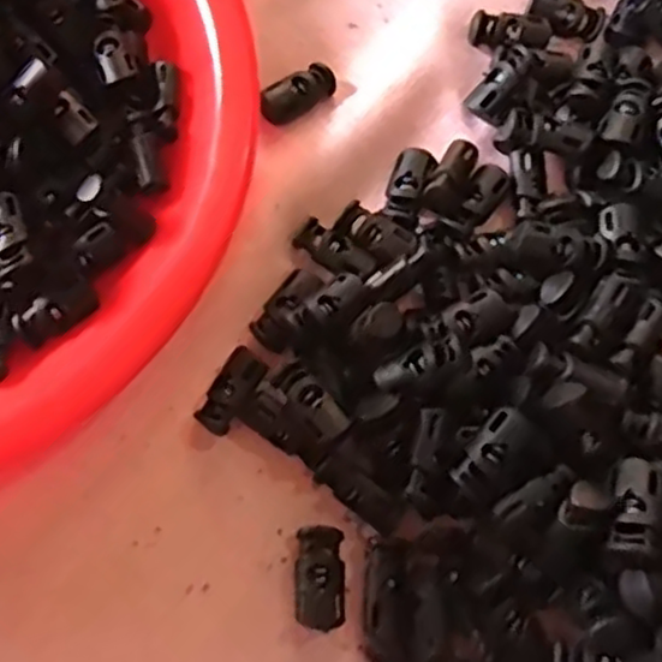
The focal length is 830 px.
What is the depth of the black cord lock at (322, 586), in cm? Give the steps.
Edges: (319, 525), (318, 632)
Physical size ≈ 3.1 cm
Size in pixels = √((319 − 318)² + (632 − 525)²) = 107 px
Distance from the camera = focal length × physical size ÷ size in pixels = 830 × 3.1 ÷ 107 = 24.0 cm
